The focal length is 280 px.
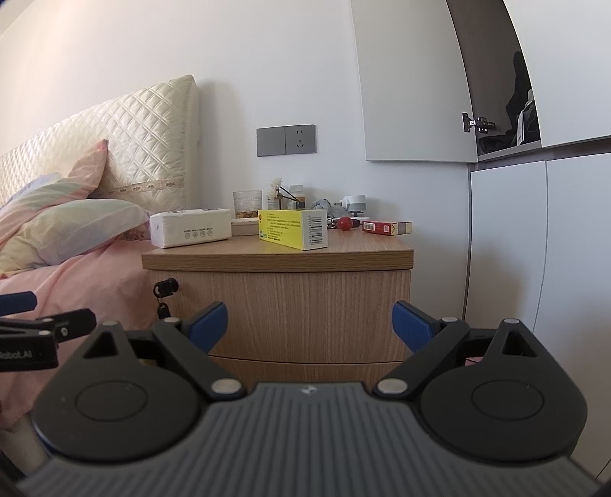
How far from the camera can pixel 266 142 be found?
2.614 ft

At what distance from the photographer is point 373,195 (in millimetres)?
795

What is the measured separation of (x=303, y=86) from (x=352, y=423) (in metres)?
0.869

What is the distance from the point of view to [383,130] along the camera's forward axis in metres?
0.747

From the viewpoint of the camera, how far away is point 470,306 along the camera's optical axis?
2.538 ft

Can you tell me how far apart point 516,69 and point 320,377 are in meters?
1.053

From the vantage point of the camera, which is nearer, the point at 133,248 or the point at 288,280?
the point at 288,280

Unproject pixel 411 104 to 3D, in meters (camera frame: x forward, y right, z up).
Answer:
(0.724, 0.295, 0.385)

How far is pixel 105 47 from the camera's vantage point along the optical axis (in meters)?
0.766

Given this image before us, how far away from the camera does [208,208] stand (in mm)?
832

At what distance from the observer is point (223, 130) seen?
2.632ft

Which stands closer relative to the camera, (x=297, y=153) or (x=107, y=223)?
(x=107, y=223)

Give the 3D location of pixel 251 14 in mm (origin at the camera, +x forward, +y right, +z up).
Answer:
(733, -199, 760)

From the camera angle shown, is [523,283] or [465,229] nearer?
[523,283]

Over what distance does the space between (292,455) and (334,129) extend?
32.36 inches

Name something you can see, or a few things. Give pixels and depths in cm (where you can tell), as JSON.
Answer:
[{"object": "small flower", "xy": [276, 185], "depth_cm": 71.1}, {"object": "little red ball", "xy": [346, 223], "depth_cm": 58.6}, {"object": "glass cup", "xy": [247, 203]}, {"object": "white cupboard", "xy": [535, 268], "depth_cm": 45.4}, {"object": "top drawer", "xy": [283, 310], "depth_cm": 38.2}, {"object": "white plug", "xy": [353, 203], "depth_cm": 74.0}]

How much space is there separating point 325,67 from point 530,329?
2.895 ft

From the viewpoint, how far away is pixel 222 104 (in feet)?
2.594
